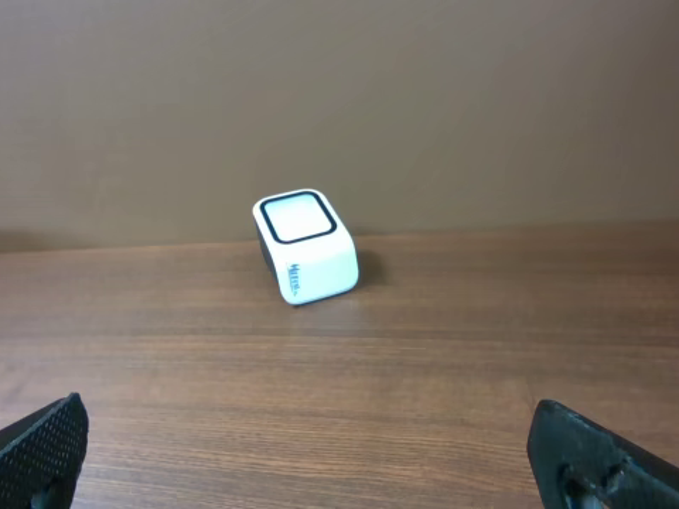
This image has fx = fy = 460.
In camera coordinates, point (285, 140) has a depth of 59 centimetres.
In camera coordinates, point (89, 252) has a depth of 69 centimetres.
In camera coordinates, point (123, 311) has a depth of 52 centimetres.
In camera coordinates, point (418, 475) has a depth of 30 centimetres.
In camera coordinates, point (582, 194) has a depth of 58 centimetres.
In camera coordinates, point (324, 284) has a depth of 49 centimetres.
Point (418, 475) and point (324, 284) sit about 24 centimetres from each other.
